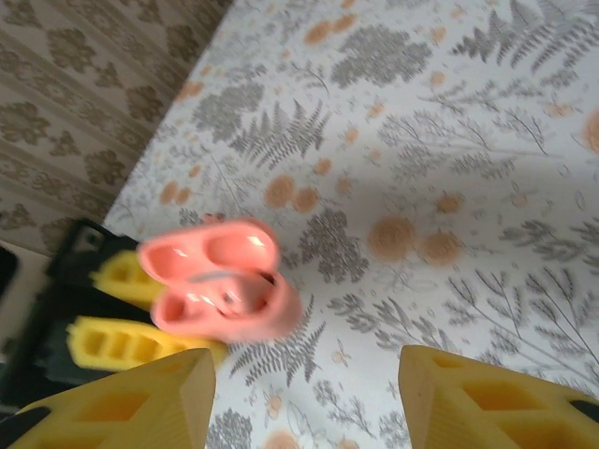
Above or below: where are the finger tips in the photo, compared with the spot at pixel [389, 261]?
The finger tips appear below the spot at pixel [389, 261] in the photo.
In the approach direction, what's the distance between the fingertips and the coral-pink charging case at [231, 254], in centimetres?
5.2 centimetres or so.
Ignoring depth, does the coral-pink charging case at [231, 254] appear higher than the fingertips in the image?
Yes.
